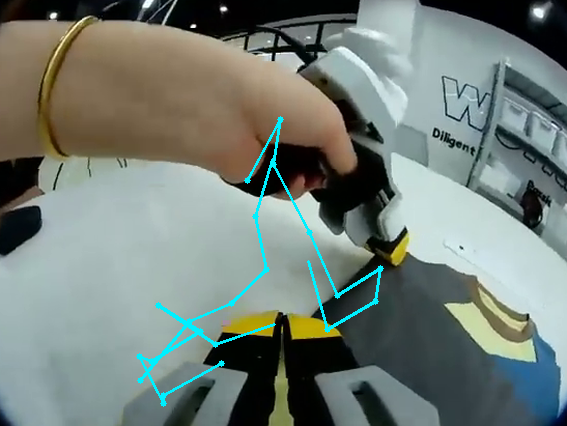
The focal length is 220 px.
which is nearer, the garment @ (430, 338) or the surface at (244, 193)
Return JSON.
{"answer": "garment @ (430, 338)"}
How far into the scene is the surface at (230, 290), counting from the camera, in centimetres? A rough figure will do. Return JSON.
{"answer_cm": 15}
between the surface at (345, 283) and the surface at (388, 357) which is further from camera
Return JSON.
{"answer": "surface at (345, 283)"}
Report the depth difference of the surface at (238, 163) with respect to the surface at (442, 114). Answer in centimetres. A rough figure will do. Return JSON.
{"answer_cm": -160}
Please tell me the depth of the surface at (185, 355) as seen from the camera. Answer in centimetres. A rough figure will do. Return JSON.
{"answer_cm": 10}
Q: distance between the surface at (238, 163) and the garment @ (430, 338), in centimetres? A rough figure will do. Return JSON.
{"answer_cm": 18}
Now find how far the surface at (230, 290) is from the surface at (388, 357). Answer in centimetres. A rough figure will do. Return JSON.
{"answer_cm": 12}
